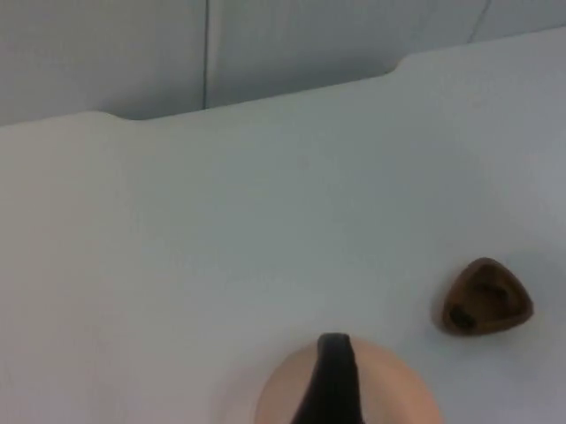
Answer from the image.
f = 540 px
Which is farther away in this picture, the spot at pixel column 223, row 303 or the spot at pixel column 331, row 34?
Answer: spot at pixel column 331, row 34
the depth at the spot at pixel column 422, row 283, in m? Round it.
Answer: 0.56
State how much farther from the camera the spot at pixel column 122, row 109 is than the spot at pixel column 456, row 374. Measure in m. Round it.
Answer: 0.12
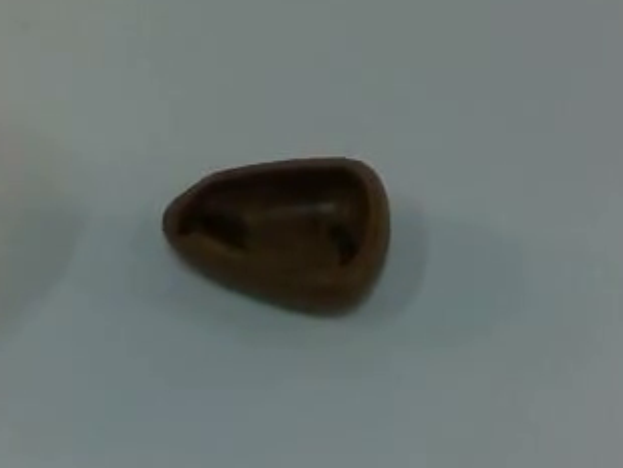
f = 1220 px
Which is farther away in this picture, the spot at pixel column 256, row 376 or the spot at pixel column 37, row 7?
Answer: spot at pixel column 37, row 7
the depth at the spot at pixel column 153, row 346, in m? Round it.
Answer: 0.49
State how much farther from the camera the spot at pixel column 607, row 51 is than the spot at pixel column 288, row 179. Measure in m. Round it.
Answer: 0.09
